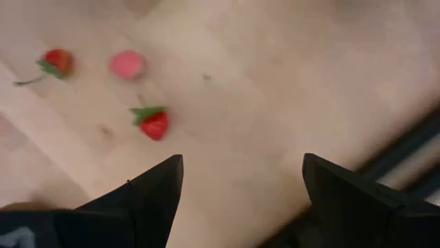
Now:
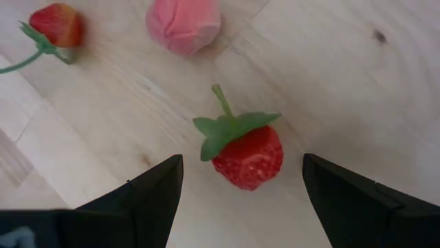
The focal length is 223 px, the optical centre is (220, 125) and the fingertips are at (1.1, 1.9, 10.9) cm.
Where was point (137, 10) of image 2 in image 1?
[101, 56]
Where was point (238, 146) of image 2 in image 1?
[149, 119]
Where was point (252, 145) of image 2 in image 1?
[155, 119]
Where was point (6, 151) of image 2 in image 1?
[5, 128]
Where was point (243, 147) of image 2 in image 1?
[151, 119]
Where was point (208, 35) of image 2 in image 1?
[137, 73]
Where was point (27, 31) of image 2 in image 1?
[41, 63]
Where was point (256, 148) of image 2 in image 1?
[157, 120]
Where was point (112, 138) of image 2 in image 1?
[85, 119]
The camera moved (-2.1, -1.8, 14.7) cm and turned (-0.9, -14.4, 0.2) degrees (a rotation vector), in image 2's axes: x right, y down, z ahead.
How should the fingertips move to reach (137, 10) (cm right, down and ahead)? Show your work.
In image 1: (101, 56)
Lens distortion: small
Corrected for the turn = (101, 56) rotated by (0.9, 14.4, -0.2) degrees = (165, 59)
Shift in y = 59 - 10 = 49 px
Pixels from centre = 59 - 125 = -66 px
Depth = (focal length · move down - pixels from centre · move ahead) / shift = (223 · (-1.8) - (-66) · 14.7) / 49 = (-401.4 - (-970.2)) / 49 = 568.8 / 49 = 11.6 cm
Right of the camera = (x - centre x) · depth / focal length = (137 - 220) · 11.6 / 223 = -4.3 cm
Down from the camera = (y - centre y) · depth / focal length = (10 - 125) · 11.6 / 223 = -6.0 cm
Offset = (right, down, depth) - fingertips = (-4.3, -6.0, 11.6) - (1.1, 1.9, 10.9) = (-5.4, -7.9, 0.7) cm
Is that point where the fingertips would close? no
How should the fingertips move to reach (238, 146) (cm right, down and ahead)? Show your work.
In image 1: (149, 119)
Lens distortion: small
Corrected for the turn = (149, 119) rotated by (0.9, 14.4, -0.2) degrees = (207, 116)
Shift in x = 207 - 238 = -31 px
Pixels from centre = 207 - 220 = -13 px
Depth = (focal length · move right - pixels from centre · move ahead) / shift = (223 · (-2.1) - (-13) · 14.7) / (-31) = (-468.3 - (-191.1)) / (-31) = -277.2 / (-31) = 8.9 cm
Right of the camera = (x - centre x) · depth / focal length = (238 - 220) · 8.9 / 223 = 0.7 cm
Down from the camera = (y - centre y) · depth / focal length = (146 - 125) · 8.9 / 223 = 0.8 cm
Offset = (right, down, depth) - fingertips = (0.7, 0.8, 8.9) - (1.1, 1.9, 10.9) = (-0.4, -1.1, -2.0) cm
Is that point where the fingertips would close? maybe
